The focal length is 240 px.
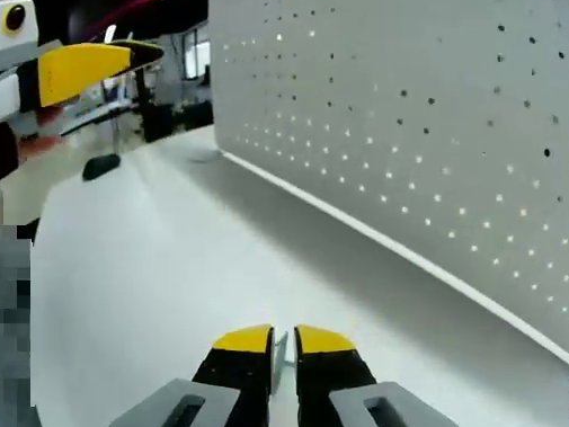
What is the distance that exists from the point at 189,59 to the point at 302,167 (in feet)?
17.91

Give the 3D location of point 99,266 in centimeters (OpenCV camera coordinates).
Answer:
(-20.3, 5.8, 20.0)

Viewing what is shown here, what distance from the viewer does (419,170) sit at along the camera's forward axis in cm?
17.9

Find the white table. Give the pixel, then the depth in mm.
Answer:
(144, 263), 211 mm

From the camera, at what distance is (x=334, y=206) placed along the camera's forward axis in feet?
0.91

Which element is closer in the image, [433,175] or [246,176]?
[433,175]

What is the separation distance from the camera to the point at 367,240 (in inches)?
9.57

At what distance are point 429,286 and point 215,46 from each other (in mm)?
454

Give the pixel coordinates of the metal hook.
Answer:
(279, 349)

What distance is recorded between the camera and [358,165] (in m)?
0.23

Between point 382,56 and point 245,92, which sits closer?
point 382,56

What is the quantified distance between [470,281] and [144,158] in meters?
0.59

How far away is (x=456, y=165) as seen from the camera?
0.15 m

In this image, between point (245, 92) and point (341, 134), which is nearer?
point (341, 134)

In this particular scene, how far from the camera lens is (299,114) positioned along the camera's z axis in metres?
0.26

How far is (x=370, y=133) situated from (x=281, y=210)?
139mm

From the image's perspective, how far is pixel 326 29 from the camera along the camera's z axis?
181 millimetres

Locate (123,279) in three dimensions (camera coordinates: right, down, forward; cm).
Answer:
(-15.8, 6.5, 19.0)

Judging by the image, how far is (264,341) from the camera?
0.290ft
